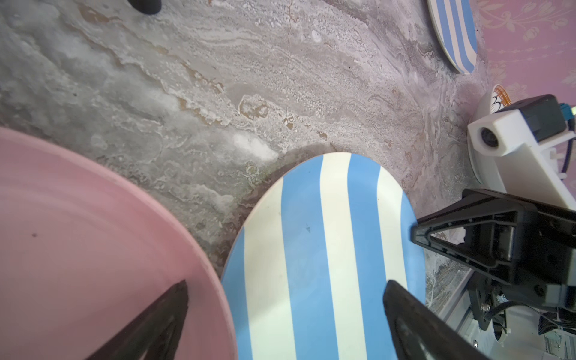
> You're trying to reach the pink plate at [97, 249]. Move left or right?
Left
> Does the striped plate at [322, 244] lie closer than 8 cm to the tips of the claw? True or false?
True
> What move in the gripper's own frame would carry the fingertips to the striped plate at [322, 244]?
2.8 cm right, then 2.3 cm down, then 5.2 cm forward
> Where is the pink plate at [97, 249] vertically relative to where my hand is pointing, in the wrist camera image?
2.2 cm up
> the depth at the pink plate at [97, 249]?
8.8 cm
